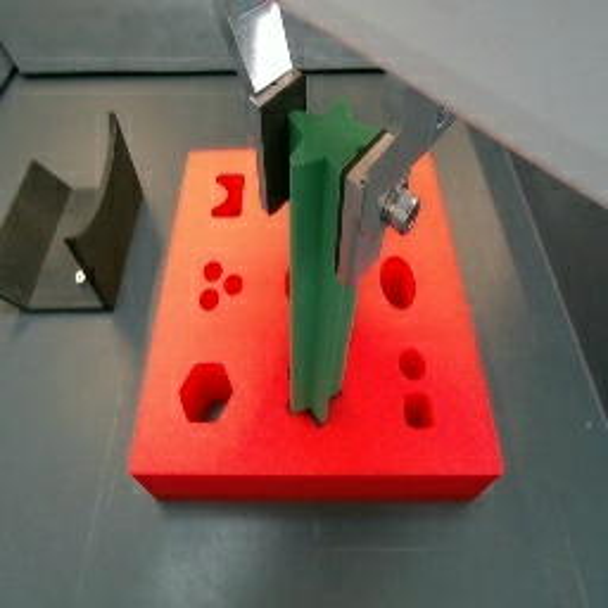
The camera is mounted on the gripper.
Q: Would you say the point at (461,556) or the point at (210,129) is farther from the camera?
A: The point at (210,129)
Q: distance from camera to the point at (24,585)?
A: About 245 millimetres
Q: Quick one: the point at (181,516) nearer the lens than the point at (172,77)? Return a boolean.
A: True
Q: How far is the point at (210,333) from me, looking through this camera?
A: About 267 millimetres
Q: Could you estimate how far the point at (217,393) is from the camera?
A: About 284 millimetres
